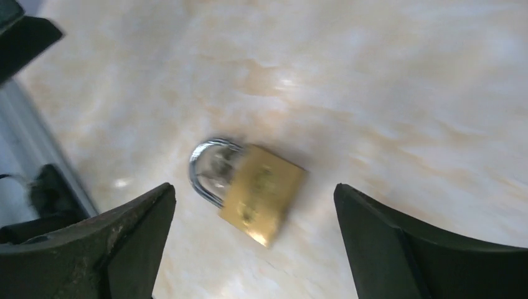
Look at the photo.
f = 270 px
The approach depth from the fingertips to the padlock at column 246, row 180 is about 1.5 inches.
